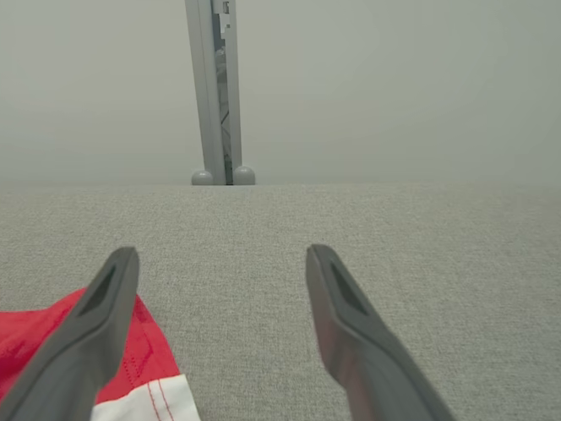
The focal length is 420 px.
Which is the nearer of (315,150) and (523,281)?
(523,281)

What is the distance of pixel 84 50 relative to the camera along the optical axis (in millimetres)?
613

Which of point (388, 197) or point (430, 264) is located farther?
point (388, 197)

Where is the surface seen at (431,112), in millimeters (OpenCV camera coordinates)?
(232, -152, 697)

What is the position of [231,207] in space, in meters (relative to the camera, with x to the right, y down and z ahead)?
(-0.047, -0.003, 0.384)

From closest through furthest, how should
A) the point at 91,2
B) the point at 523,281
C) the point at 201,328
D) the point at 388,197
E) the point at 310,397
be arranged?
the point at 310,397, the point at 201,328, the point at 523,281, the point at 388,197, the point at 91,2

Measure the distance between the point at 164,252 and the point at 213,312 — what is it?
3.11 inches

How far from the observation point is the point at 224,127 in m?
0.711

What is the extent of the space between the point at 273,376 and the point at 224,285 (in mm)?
79

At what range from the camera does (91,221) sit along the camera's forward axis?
14.00 inches

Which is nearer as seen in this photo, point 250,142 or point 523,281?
point 523,281

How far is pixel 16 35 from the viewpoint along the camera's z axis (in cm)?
59.4

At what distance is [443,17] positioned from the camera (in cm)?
62.3

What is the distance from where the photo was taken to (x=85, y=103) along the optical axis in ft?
2.151

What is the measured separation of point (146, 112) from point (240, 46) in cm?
18.6

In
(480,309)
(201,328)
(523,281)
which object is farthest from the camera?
(523,281)

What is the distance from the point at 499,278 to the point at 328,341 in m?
0.261

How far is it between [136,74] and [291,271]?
487mm

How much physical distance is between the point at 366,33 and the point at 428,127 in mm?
184

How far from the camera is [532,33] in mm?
638

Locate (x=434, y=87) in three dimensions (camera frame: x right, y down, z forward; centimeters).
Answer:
(23.0, -18.6, 67.7)

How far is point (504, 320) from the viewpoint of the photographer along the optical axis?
272 millimetres

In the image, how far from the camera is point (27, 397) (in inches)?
2.31
